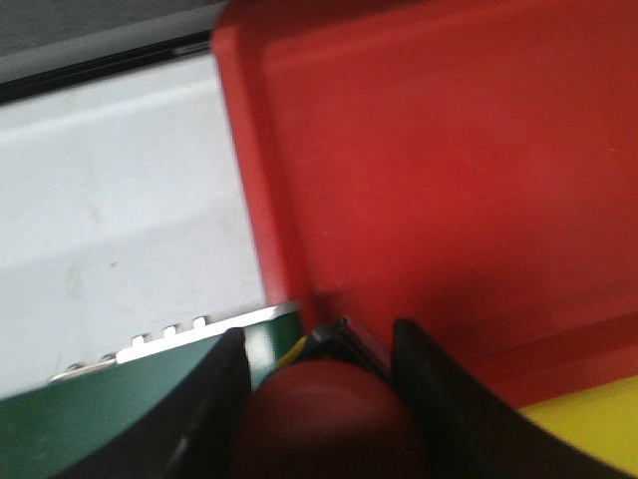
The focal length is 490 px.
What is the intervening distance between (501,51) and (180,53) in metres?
0.201

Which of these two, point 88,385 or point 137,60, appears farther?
point 137,60

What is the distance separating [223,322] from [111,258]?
0.397 ft

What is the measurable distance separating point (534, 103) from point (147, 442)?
293mm

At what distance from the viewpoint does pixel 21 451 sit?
20.8 centimetres

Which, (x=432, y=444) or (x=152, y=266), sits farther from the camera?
(x=152, y=266)

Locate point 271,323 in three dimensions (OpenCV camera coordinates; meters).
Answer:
(-0.019, 0.041, 0.209)

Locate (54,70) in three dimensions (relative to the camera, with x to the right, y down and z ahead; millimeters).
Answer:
(-166, -100, 314)

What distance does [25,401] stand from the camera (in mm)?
212

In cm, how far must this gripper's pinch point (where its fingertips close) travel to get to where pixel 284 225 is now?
15.7

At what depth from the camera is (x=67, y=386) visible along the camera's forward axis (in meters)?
0.212

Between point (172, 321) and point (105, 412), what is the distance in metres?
0.079

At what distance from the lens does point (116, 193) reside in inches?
11.91

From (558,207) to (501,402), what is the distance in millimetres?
237

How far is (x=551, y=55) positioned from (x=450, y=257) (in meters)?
0.141

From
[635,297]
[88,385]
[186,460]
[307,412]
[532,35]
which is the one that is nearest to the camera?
[186,460]

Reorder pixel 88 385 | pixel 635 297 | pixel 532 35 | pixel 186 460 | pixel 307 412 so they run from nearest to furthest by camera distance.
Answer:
pixel 186 460 < pixel 307 412 < pixel 88 385 < pixel 635 297 < pixel 532 35

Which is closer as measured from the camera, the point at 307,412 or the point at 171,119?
the point at 307,412

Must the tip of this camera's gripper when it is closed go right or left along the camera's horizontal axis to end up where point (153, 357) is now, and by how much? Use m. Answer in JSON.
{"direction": "left", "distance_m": 0.073}

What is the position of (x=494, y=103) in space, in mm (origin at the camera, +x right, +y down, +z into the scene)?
(108, -75, 297)

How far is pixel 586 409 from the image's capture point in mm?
258

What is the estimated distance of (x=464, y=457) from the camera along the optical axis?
0.063 m

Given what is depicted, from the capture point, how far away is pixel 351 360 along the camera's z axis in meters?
0.107

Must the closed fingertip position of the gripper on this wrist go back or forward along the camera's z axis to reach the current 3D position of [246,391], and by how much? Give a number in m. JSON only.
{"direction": "back", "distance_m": 0.021}

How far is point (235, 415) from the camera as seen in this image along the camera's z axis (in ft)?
0.291

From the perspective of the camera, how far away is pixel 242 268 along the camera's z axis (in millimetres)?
287

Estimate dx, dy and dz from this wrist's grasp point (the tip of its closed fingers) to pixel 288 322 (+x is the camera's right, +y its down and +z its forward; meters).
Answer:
(-0.015, 0.009, 0.094)
